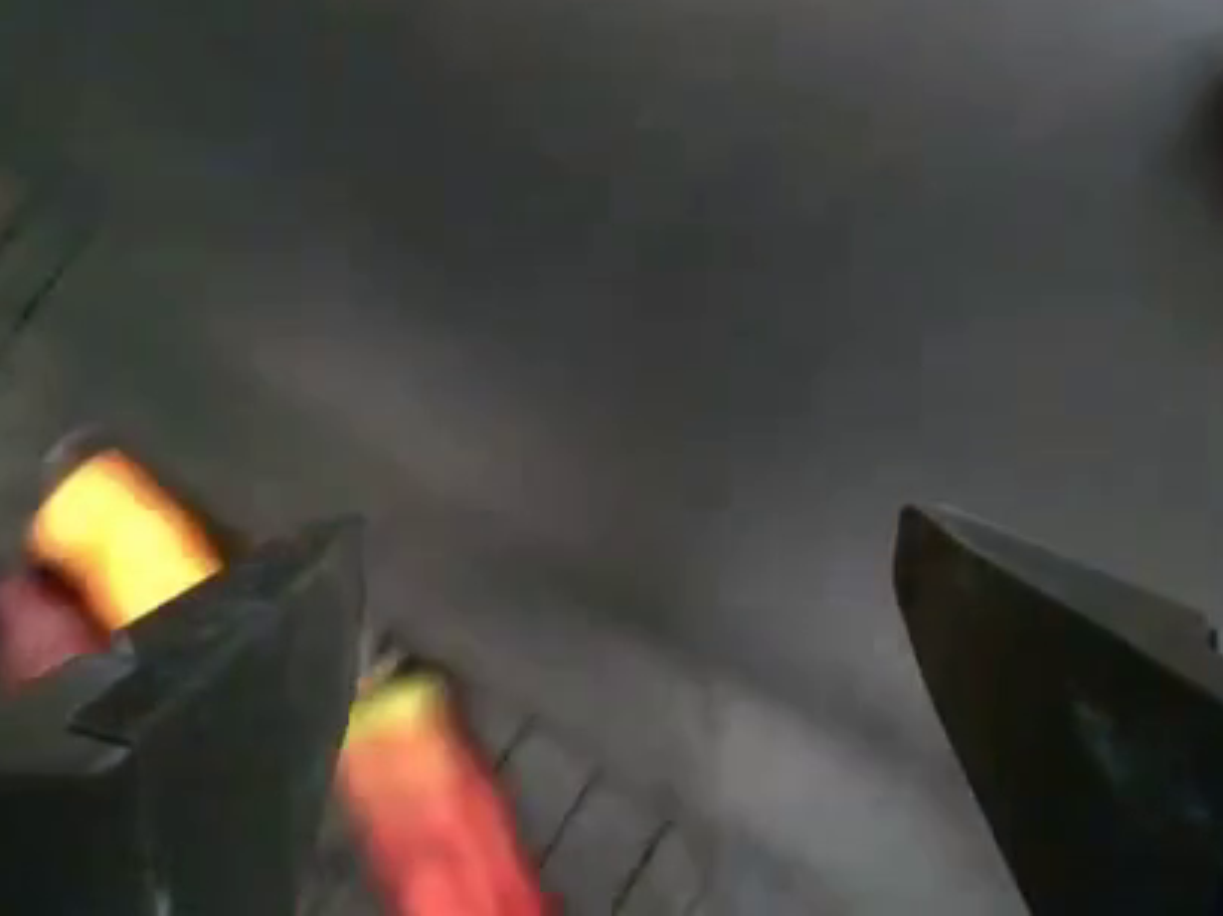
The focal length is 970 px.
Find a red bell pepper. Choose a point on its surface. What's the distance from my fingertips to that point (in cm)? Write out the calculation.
Where the fingertips would meet: pixel (649, 547), depth: about 10.9 cm
Red bell pepper: pixel (425, 801), depth: about 29.5 cm
Forward = object depth - fingertip depth = 29.5 - 10.9 = 18.6 cm
Right of the fingertips: about -5.0 cm
Down from the fingertips: about 10.9 cm
Straight-line distance = sqrt(forward^2 + right^2 + down^2) = sqrt(18.6^2 + (-5.0)^2 + 10.9^2) = 22.1 cm
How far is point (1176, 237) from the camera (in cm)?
34.1
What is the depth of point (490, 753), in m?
0.332
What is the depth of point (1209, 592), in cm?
32.4
